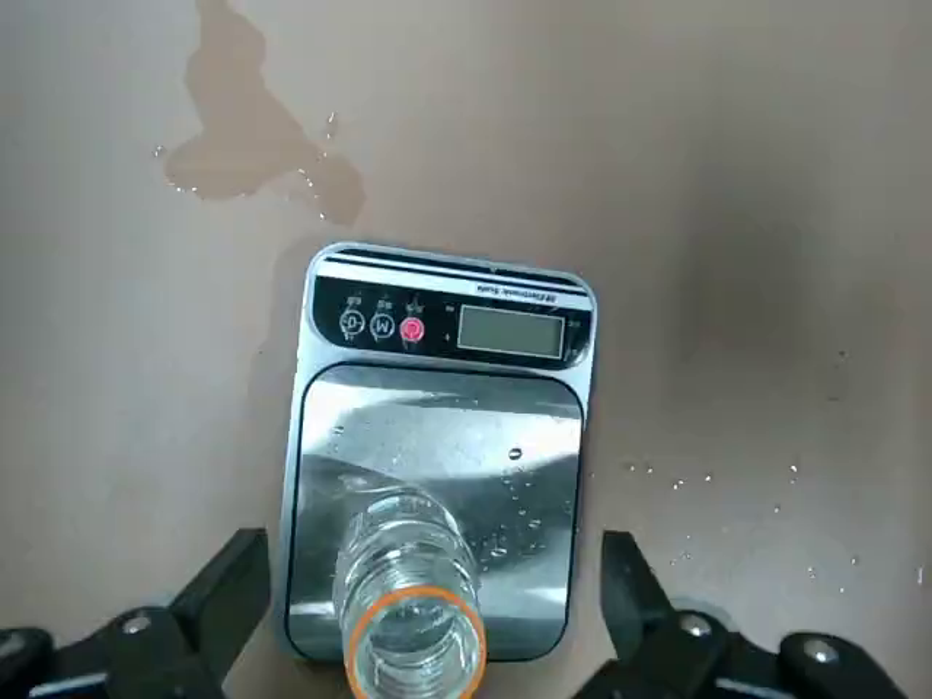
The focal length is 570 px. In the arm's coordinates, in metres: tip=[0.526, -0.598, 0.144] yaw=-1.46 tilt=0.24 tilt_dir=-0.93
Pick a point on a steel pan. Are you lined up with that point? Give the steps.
Steel pan: pixel (504, 437)
Where the gripper would land: (406, 464)
Error right in the picture ≈ 0.046 m
Error up in the picture ≈ 0.011 m
Picture right, in the arm's axes = (cos(yaw), sin(yaw)) = (cos(-1.46), sin(-1.46)) = (0.111, -0.994)
Picture up, in the arm's axes = (-sin(yaw), cos(yaw)) = (0.994, 0.111)
Move = error right × picture right + error up × picture up = 0.046 × (0.111, -0.994) + 0.011 × (0.994, 0.111) = (0.016, -0.045) m
New position = tip + move = (0.526, -0.598) + (0.016, -0.045) = (0.542, -0.643) m
Distance to move = √(0.016² + (-0.045)²) = 0.048 m
Lined up (within 0.02 m)? 0.048 ≥ 0.02, so no
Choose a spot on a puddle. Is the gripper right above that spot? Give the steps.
Puddle: pixel (243, 133)
Where the gripper would land: (406, 464)
Error right in the picture ≈ -0.079 m
Error up in the picture ≈ 0.162 m
Picture right, in the arm's axes = (cos(yaw), sin(yaw)) = (cos(-1.46), sin(-1.46)) = (0.111, -0.994)
Picture up, in the arm's axes = (-sin(yaw), cos(yaw)) = (0.994, 0.111)
Move = error right × picture right + error up × picture up = -0.079 × (0.111, -0.994) + 0.162 × (0.994, 0.111) = (0.152, 0.097) m
New position = tip + move = (0.526, -0.598) + (0.152, 0.097) = (0.678, -0.501) m
Distance to move = √(0.152² + 0.097²) = 0.180 m
Lined up (within 0.02 m)? 0.180 ≥ 0.02, so no
